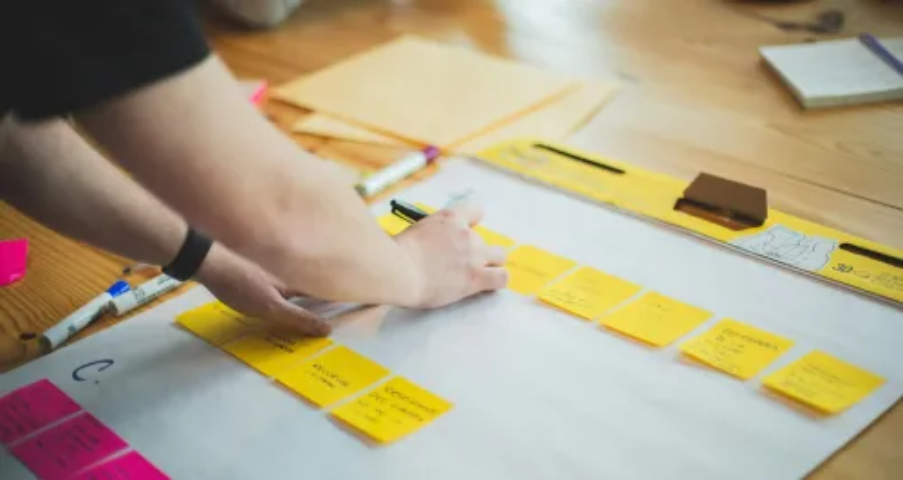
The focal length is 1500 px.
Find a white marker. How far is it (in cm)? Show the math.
Location: (398, 172)
Edges: (358, 192), (437, 150)
Size in pixels = √((437 - 358)² + (192 - 150)²) = 89 px
Real size ≈ 10.6 cm
Depth = focal length × real size / size in pixels = 1500 × 10.6 / 89 = 178.7 cm
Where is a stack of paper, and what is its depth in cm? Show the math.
Location: (437, 98)
Edges: (271, 94), (604, 101)
Size in pixels = √((604 - 271)² + (101 - 94)²) = 333 px
Real size ≈ 44.0 cm
Depth = focal length × real size / size in pixels = 1500 × 44.0 / 333 = 198.2 cm
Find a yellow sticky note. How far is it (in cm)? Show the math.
Location: (392, 410)
Edges: (336, 417), (448, 403)
Size in pixels = √((448 - 336)² + (417 - 403)²) = 113 px
Real size ≈ 10.2 cm
Depth = focal length × real size / size in pixels = 1500 × 10.2 / 113 = 135.4 cm
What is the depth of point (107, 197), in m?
1.440
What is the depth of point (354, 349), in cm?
145.7
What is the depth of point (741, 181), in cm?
168.7
